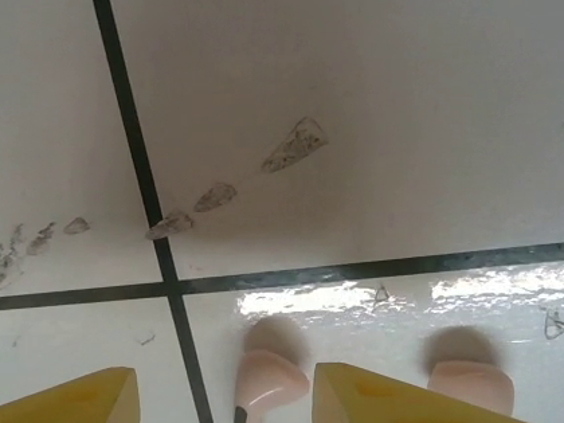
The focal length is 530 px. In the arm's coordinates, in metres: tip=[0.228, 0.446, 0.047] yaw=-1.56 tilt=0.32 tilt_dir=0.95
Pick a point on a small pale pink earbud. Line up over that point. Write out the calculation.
Small pale pink earbud: at (271, 382)
Going straight down, the gripper lands at: (260, 304)
Offset right in the image: about 0.004 m
Offset up in the image: about -0.014 m
Image right, in the arm's axes = (cos(yaw), sin(yaw)) = (cos(-1.56), sin(-1.56)) = (0.011, -1.000)
Image up, in the arm's axes = (-sin(yaw), cos(yaw)) = (1.000, 0.011)
Move = offset right * image right + offset up * image up = 0.004 * (0.011, -1.000) + (-0.014) * (1.000, 0.011) = (-0.014, -0.004) m
Target = tip + move = (0.228, 0.446) + (-0.014, -0.004) = (0.214, 0.442) m
Distance to move = sqrt((-0.014)^2 + (-0.004)^2) = 0.015 m
Lined up before moving (within 0.02 m)? 0.015 < 0.02, so yes
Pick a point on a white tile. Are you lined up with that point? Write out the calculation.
White tile: at (438, 15)
Going straight down, the gripper lands at: (260, 304)
Offset right in the image: about 0.033 m
Offset up in the image: about 0.064 m
Image right, in the arm's axes = (cos(yaw), sin(yaw)) = (cos(-1.56), sin(-1.56)) = (0.011, -1.000)
Image up, in the arm's axes = (-sin(yaw), cos(yaw)) = (1.000, 0.011)
Move = offset right * image right + offset up * image up = 0.033 * (0.011, -1.000) + 0.064 * (1.000, 0.011) = (0.064, -0.032) m
Target = tip + move = (0.228, 0.446) + (0.064, -0.032) = (0.292, 0.414) m
Distance to move = sqrt(0.064^2 + (-0.032)^2) = 0.072 m
Lined up (within 0.02 m)? 0.072 >= 0.02, so no
